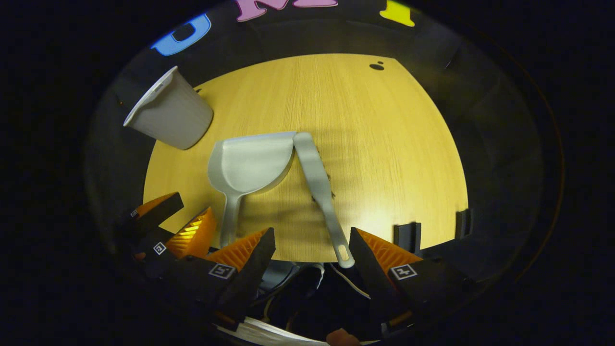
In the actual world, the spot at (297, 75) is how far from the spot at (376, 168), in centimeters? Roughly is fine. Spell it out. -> Forty-six centimetres.
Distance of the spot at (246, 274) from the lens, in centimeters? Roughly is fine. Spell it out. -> Seven centimetres.
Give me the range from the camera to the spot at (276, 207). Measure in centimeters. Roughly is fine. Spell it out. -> Thirty centimetres.
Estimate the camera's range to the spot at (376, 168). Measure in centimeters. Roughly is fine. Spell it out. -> Thirty centimetres.
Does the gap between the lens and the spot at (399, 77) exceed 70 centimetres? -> Nope.
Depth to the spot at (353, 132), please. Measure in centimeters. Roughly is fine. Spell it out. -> Thirty-four centimetres.
